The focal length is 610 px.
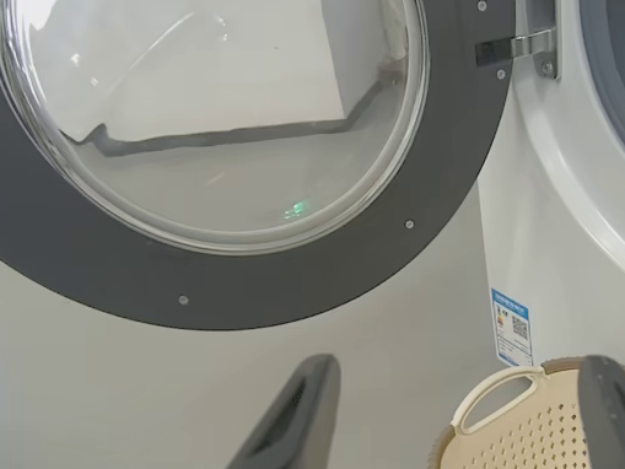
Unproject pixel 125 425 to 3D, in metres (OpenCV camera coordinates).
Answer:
(-0.223, 0.236, 0.780)

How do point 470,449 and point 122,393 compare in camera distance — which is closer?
point 470,449

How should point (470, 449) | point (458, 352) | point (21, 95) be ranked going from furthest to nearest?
point (458, 352) → point (470, 449) → point (21, 95)

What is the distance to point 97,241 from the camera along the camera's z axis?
457mm

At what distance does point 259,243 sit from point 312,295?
0.341 ft

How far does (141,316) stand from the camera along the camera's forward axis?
48.7cm

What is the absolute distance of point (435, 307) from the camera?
835 millimetres

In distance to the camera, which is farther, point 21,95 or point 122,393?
point 122,393

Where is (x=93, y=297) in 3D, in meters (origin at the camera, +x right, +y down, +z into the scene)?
(-0.154, 0.048, 0.475)

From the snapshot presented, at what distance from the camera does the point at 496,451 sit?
0.485 m

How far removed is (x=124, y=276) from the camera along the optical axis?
0.471 meters

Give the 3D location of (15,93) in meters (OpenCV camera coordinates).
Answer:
(-0.176, -0.084, 0.411)

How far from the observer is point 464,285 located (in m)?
0.867

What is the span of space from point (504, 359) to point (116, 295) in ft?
1.399

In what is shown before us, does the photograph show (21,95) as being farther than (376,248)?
No

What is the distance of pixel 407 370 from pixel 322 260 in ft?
1.024

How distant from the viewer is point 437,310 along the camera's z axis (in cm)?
82.8

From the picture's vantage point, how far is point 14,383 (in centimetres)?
91.5

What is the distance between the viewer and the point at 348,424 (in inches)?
26.68

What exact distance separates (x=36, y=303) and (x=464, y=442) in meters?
0.875

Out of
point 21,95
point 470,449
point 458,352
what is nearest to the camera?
point 21,95

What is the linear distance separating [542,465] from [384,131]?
34.1 centimetres

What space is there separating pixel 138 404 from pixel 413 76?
1.964ft
